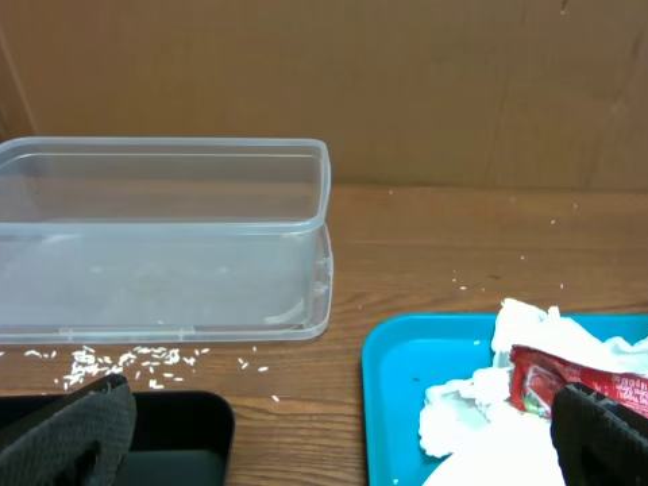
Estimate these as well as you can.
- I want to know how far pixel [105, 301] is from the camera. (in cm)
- Roughly 34.6cm
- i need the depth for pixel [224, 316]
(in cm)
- Roughly 35.7cm
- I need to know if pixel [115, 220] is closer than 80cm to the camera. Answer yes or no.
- Yes
